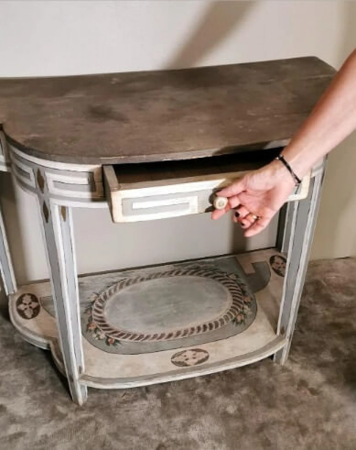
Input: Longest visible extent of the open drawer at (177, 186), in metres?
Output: about 0.352 metres
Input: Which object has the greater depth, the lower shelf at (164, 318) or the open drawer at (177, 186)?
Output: the lower shelf
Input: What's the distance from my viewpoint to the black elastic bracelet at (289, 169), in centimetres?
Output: about 148.0 centimetres
